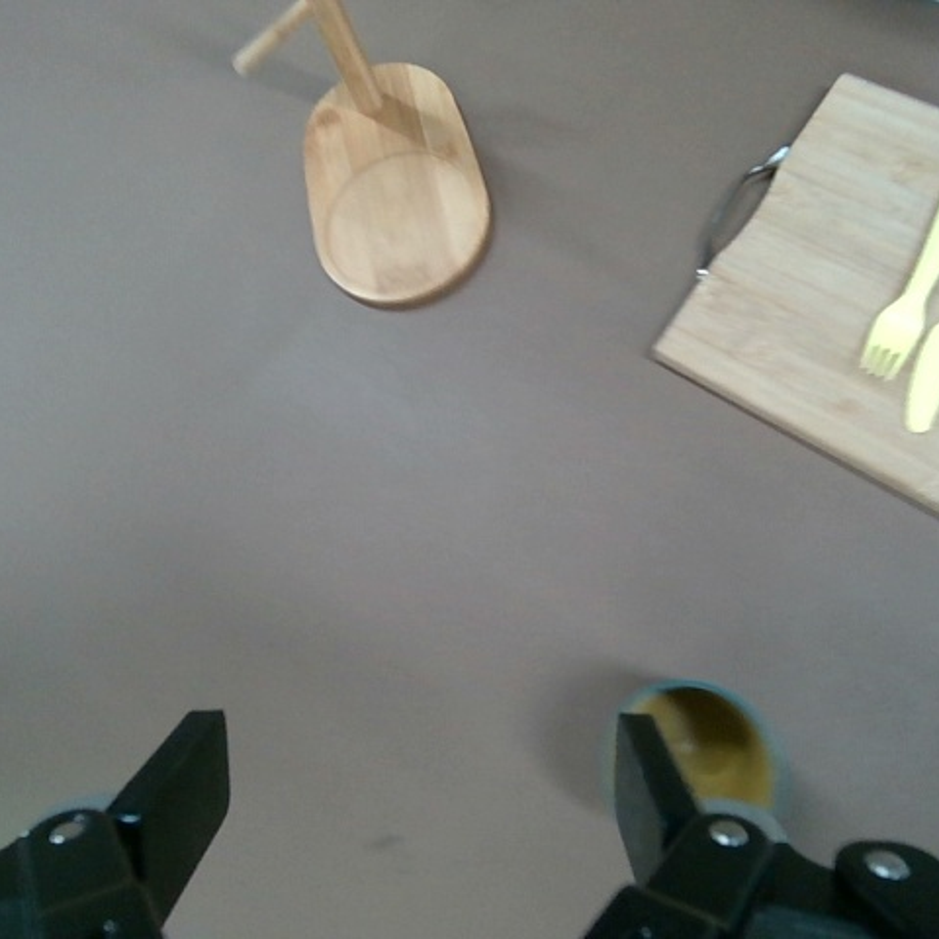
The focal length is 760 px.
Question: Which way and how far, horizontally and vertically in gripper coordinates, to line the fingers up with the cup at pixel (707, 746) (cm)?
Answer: 14.8 centimeters to the right, 11.6 centimeters down

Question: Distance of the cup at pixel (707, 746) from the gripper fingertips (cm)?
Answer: about 32.2 centimeters

